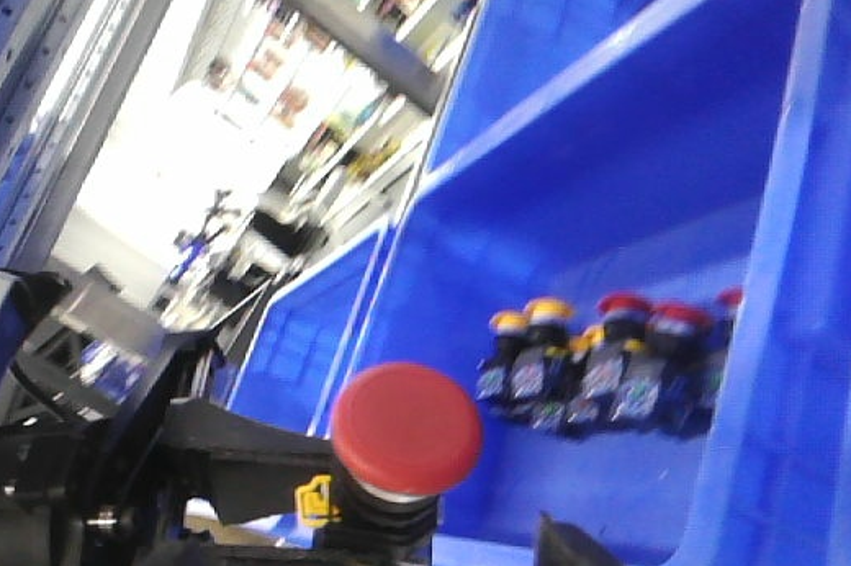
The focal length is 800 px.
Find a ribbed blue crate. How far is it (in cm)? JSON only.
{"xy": [526, 41], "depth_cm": 79.3}
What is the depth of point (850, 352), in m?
0.298
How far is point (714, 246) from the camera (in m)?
0.578
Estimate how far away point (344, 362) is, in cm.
73.3
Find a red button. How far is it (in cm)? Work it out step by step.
Pixel: (406, 422)
Opposite edges: (333, 429), (480, 429)
Apparent size = 480 - 333 = 147 px
Physical size ~ 3.6 cm
Depth = focal length * physical size / apparent size = 800 * 3.6 / 147 = 19.6 cm
